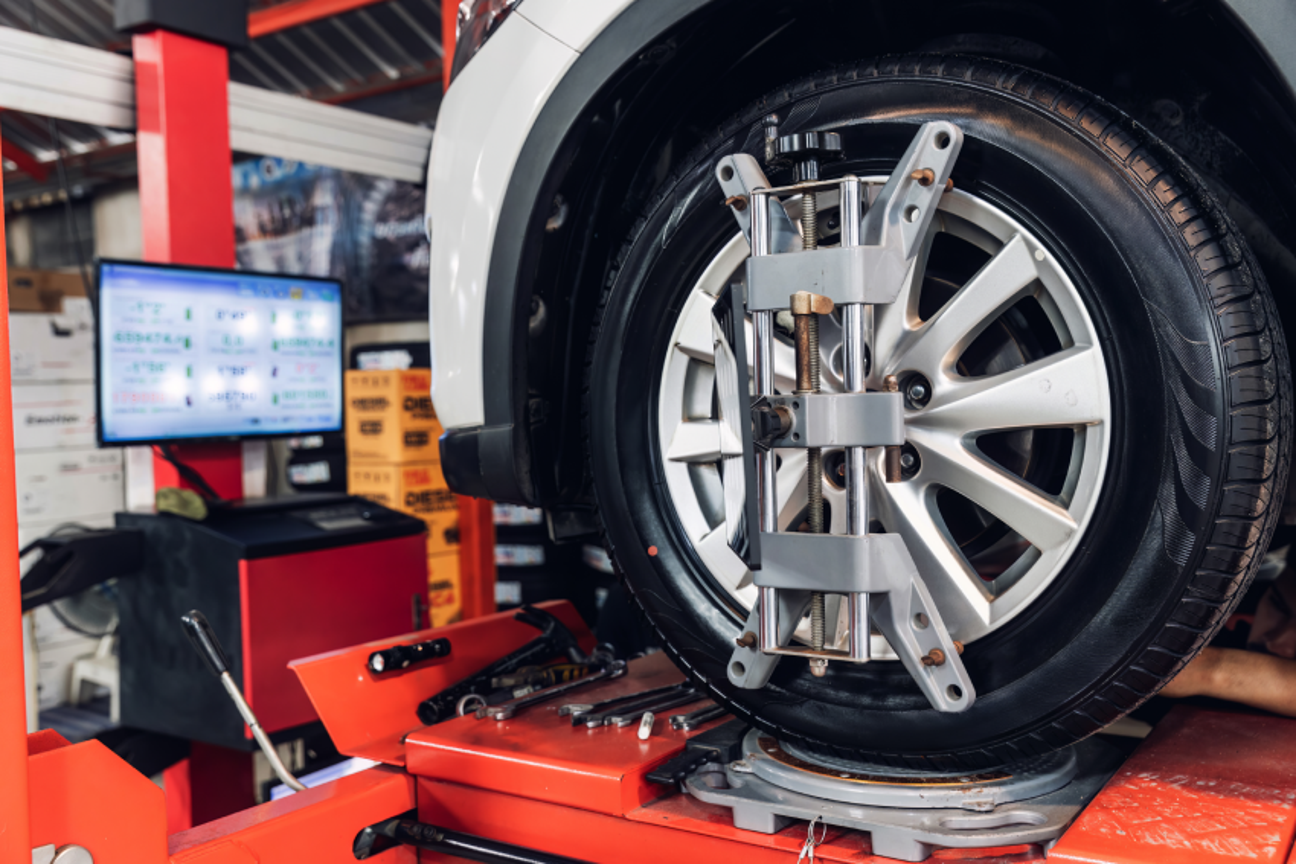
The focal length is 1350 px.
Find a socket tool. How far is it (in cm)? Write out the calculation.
Pixel: (549, 692)
Edges: (477, 718), (624, 666)
Size in the image = √((624 − 477)² + (718 − 666)²) = 156 px
Real size ≈ 17.7 cm
Depth = focal length × real size ÷ size in the image = 1350 × 17.7 ÷ 156 = 153.2 cm
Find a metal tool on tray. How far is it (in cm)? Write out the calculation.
Pixel: (506, 665)
Edges: (418, 718), (566, 628)
Size in the image = √((566 − 418)² + (718 − 628)²) = 173 px
Real size ≈ 22.0 cm
Depth = focal length × real size ÷ size in the image = 1350 × 22.0 ÷ 173 = 171.7 cm
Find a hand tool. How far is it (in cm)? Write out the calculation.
Pixel: (223, 672)
Edges: (188, 613), (295, 791)
Size in the image = √((295 − 188)² + (791 − 613)²) = 208 px
Real size ≈ 23.6 cm
Depth = focal length × real size ÷ size in the image = 1350 × 23.6 ÷ 208 = 153.2 cm
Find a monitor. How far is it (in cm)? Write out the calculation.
Pixel: (215, 352)
Edges: (96, 352), (340, 358)
Size in the image = √((340 − 96)² + (358 − 352)²) = 244 px
Real size ≈ 49.8 cm
Depth = focal length × real size ÷ size in the image = 1350 × 49.8 ÷ 244 = 275.5 cm
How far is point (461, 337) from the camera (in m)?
1.49
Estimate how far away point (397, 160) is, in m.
3.41
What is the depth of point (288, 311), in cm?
291.5
